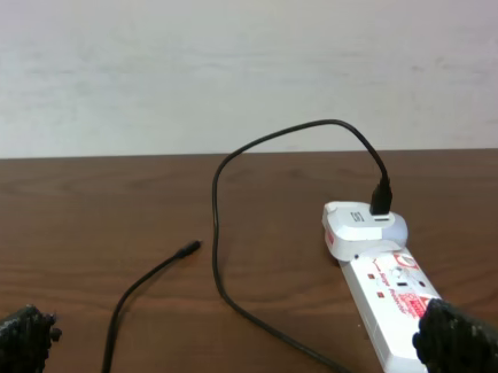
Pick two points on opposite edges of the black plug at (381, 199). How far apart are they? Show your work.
Actual size: about 3.5 cm
Edge pixels: (379, 215), (385, 177)
Size in pixels = sqrt((385 - 379)^2 + (215 - 177)^2) = 38 px
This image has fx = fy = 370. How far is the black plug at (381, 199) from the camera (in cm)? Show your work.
Distance = focal length * actual size / size in pixels = 370 * 3.5 / 38 = 34.1 cm
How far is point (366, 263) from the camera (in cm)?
33.4
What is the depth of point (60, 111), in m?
0.586
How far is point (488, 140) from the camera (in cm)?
61.4
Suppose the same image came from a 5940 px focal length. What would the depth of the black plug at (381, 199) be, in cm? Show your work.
Distance = focal length * actual size / size in pixels = 5940 * 3.5 / 38 = 547.1 cm
